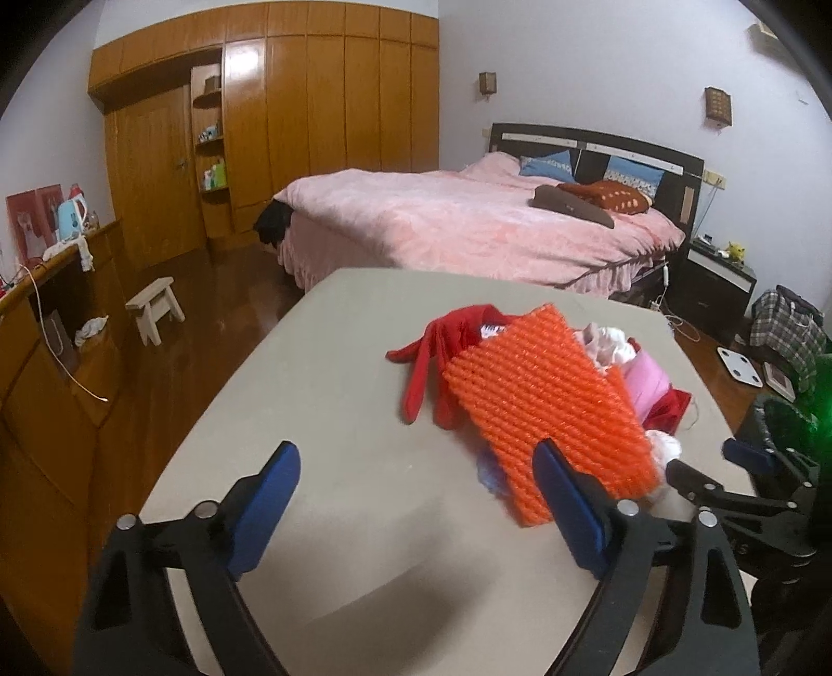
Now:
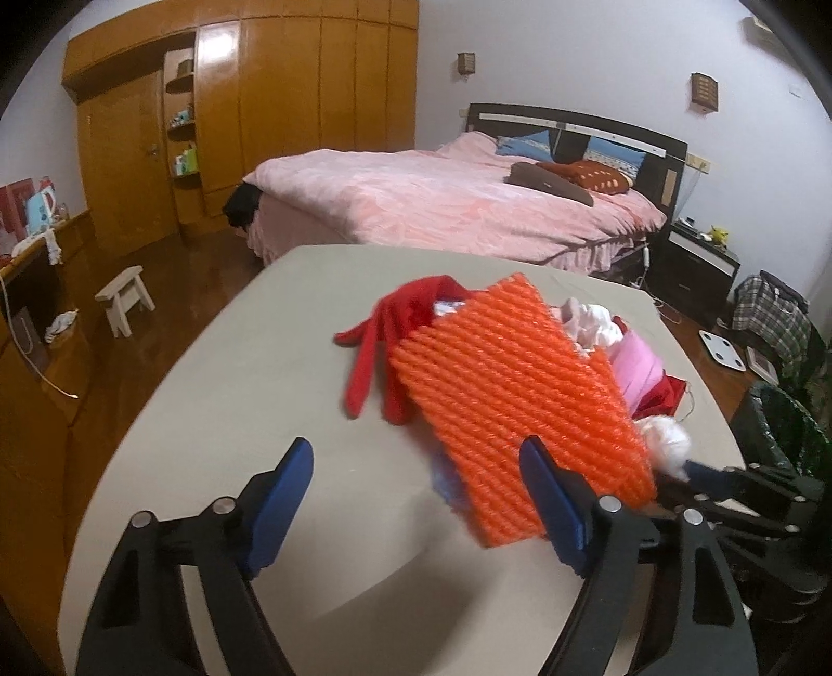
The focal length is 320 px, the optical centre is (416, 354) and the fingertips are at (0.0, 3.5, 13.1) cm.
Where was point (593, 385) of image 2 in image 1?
[608, 394]
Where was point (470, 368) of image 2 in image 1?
[511, 381]
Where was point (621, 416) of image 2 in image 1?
[630, 419]
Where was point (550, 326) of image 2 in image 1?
[575, 348]
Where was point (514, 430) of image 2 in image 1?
[545, 430]
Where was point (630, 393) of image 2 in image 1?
[640, 403]
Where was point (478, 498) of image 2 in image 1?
[516, 485]
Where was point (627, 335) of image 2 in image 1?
[639, 354]
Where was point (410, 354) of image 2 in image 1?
[460, 369]
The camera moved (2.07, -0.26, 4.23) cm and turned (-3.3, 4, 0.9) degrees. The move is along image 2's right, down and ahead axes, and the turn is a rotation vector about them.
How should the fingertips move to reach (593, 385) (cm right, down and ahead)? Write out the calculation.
Same point in image 1: (608, 394)
Lens distortion: too large to triangulate
Estimated depth ≈ 15.0 cm
Right of the camera ≈ 9.4 cm
Down from the camera ≈ 1.6 cm
Offset = (right, down, depth) - fingertips = (9.4, 1.6, 15.0) - (0.0, 3.5, 13.1) = (9.4, -1.9, 1.9) cm
Would the fingertips close on that exact spot? no
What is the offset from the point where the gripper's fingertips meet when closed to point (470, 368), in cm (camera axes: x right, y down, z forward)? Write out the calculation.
Same point in image 1: (511, 381)
Lens distortion: too large to triangulate
Estimated depth ≈ 18.3 cm
Right of the camera = (x - centre x) * depth / focal length = (470 - 416) * 18.3 / 320 = 3.1 cm
Down from the camera = (y - centre y) * depth / focal length = (368 - 354) * 18.3 / 320 = 0.8 cm
Offset = (right, down, depth) - fingertips = (3.1, 0.8, 18.3) - (0.0, 3.5, 13.1) = (3.1, -2.7, 5.2) cm
Would the fingertips close on that exact spot? no
